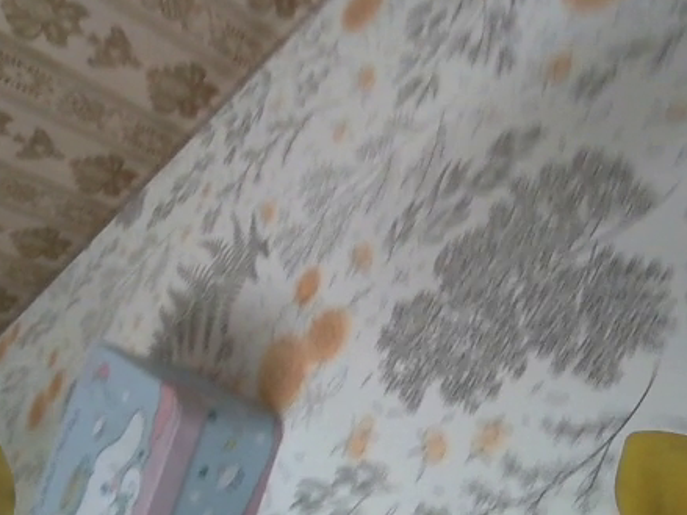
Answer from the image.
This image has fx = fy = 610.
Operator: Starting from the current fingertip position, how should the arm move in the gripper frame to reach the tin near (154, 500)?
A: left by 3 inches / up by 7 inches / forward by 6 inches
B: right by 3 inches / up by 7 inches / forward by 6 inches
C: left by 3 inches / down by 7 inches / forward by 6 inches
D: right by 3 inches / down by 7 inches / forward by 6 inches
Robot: C
